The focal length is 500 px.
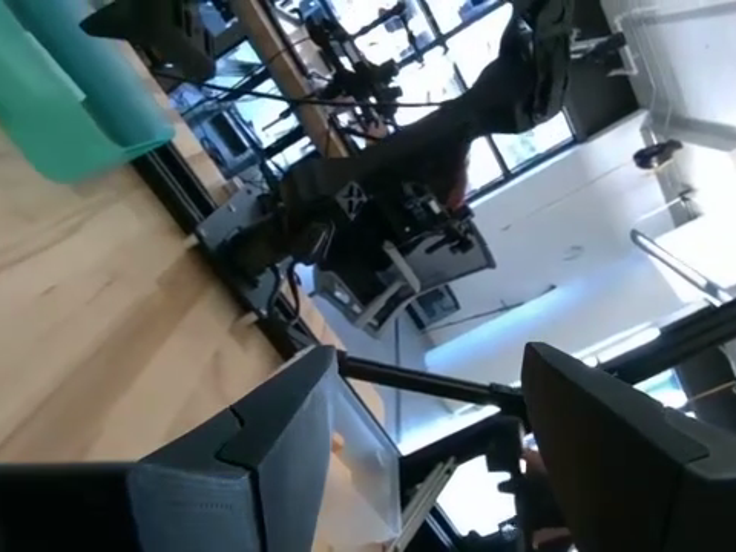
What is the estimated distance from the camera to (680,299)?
14.555 ft

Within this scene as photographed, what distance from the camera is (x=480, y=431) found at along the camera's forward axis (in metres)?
0.639

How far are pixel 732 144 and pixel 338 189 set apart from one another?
411.6 cm

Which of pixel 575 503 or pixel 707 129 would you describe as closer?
pixel 575 503

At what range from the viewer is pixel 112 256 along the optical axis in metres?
0.424

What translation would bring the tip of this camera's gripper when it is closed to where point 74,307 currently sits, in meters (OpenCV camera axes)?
(-0.224, 0.002, 0.253)

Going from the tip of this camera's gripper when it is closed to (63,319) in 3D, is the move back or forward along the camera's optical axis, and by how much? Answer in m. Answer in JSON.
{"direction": "forward", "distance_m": 0.239}

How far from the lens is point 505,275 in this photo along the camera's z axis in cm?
472.9

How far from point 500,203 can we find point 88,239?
439.5 centimetres

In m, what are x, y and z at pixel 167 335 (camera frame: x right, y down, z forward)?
(-0.174, 0.052, 0.437)

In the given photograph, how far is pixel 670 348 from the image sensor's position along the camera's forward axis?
1.891ft

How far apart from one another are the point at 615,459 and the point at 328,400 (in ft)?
0.160

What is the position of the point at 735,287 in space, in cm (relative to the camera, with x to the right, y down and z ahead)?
(300.7, 9.4, 393.2)

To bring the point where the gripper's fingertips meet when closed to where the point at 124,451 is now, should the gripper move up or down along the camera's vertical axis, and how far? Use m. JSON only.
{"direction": "down", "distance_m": 0.098}

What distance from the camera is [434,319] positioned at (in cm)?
491.9

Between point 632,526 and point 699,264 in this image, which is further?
point 699,264

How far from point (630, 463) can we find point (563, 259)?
492.0 cm

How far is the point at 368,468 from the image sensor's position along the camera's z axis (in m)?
0.575

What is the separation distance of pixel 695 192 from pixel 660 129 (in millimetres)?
630

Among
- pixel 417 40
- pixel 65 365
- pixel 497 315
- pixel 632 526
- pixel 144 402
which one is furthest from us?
pixel 497 315

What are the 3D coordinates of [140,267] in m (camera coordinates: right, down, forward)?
(-0.203, -0.007, 0.448)

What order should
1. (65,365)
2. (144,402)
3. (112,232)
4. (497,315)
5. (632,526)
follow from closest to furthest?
(632,526) < (65,365) < (144,402) < (112,232) < (497,315)

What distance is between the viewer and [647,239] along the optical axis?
14.572ft

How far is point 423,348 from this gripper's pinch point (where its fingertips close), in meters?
4.922

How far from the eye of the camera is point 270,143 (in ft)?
9.179

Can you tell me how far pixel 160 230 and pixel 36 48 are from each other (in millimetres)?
186

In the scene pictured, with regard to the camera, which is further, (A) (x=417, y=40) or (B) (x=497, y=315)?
(B) (x=497, y=315)
